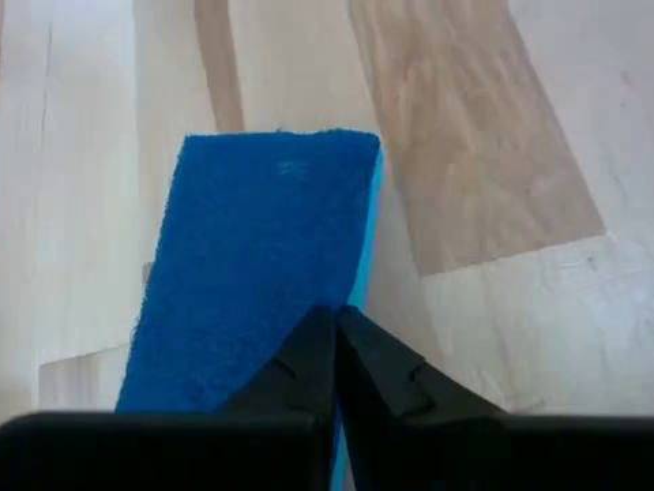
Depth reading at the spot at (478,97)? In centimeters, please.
13.2 cm
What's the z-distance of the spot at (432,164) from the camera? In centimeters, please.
13.0 cm
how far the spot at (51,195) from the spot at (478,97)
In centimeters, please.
15.8 cm
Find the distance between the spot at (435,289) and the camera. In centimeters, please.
11.9 cm
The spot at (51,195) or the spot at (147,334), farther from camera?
the spot at (51,195)
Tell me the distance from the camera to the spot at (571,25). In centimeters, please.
13.2 cm
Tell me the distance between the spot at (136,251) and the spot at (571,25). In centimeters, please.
15.1 cm
